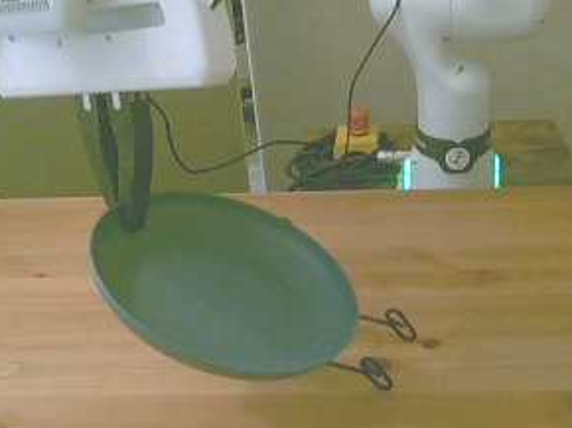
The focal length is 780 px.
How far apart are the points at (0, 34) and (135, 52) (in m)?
0.120
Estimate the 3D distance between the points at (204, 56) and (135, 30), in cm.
5.4
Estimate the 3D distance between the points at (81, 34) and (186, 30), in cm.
8.6
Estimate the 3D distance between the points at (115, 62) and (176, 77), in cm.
4.9
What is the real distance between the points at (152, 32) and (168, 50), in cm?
1.6
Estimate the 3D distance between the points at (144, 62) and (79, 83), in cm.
6.2
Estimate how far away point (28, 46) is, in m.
0.541
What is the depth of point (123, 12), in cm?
50.0
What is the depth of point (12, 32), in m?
0.544
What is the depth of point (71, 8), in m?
0.518
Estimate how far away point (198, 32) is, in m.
0.477
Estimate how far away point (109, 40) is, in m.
0.509
